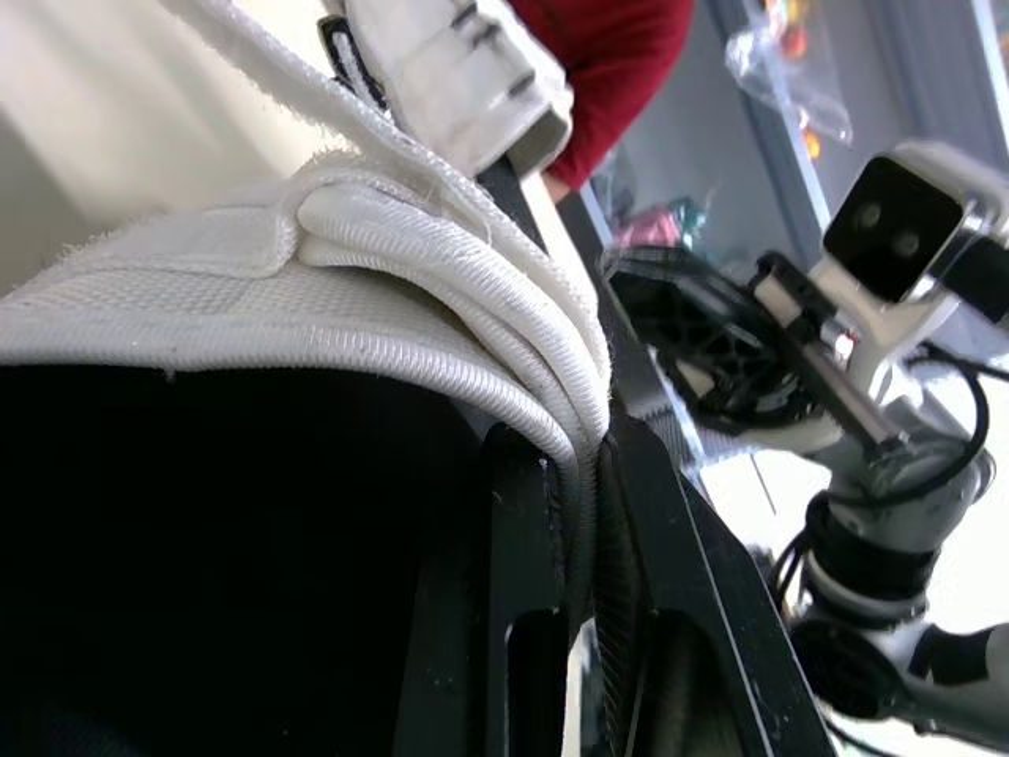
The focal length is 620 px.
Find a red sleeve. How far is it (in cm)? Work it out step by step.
Pixel: (621, 74)
Endpoints: (584, 58), (643, 106)
Apparent size = √((643 - 584)² + (106 - 58)²) = 76 px
Actual size ≈ 10.7 cm
Depth = focal length × actual size / apparent size = 620 × 10.7 / 76 = 87.3 cm
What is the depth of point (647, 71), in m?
0.868
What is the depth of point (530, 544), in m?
0.063
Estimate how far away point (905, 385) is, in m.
0.252
